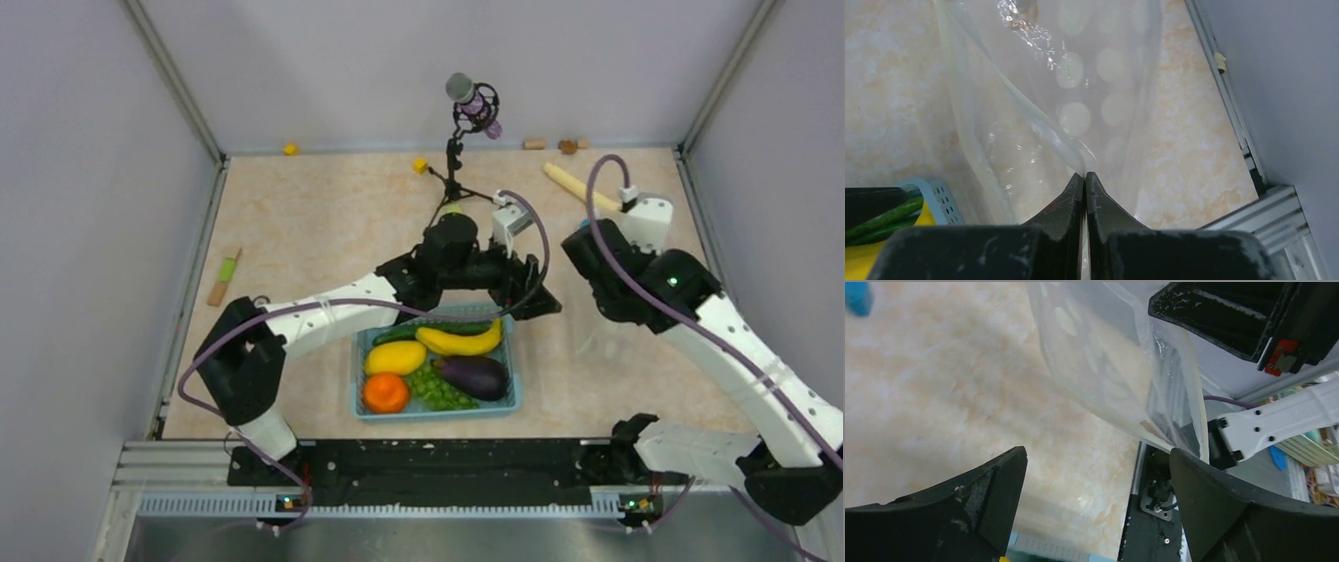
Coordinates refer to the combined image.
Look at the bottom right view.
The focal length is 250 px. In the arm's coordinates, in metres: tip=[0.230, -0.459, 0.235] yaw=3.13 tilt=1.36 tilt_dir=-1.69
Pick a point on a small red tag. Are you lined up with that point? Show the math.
Small red tag: at (1277, 365)
Going straight down, the gripper lands at: (1015, 504)
Offset right in the picture ≈ 0.052 m
Offset up in the picture ≈ 0.028 m
Picture right, in the arm's axes = (cos(yaw), sin(yaw)) = (cos(3.13), sin(3.13)) = (-1.000, 0.012)
Picture up, in the arm's axes = (-sin(yaw), cos(yaw)) = (-0.012, -1.000)
Move = offset right · picture right + offset up · picture up = 0.052 · (-1.000, 0.012) + 0.028 · (-0.012, -1.000) = (-0.052, -0.027) m
Goal = tip + move = (0.230, -0.459) + (-0.052, -0.027) = (0.178, -0.486) m
Distance to move = √((-0.052)² + (-0.027)²) = 0.059 m
Lined up (within 0.02 m)? 0.059 ≥ 0.02, so no
